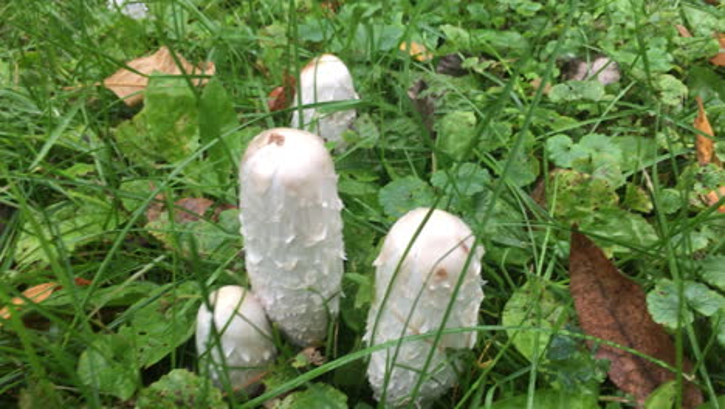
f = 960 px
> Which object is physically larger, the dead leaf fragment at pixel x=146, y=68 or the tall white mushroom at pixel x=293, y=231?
the tall white mushroom
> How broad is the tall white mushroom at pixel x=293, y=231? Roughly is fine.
4 centimeters
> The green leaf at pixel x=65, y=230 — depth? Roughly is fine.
50 centimeters
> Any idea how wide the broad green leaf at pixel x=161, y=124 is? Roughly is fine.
5 centimeters
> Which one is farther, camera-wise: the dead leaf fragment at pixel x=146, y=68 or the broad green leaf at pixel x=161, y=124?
the dead leaf fragment
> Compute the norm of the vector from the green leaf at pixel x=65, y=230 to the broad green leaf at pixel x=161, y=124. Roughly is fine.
9 centimeters
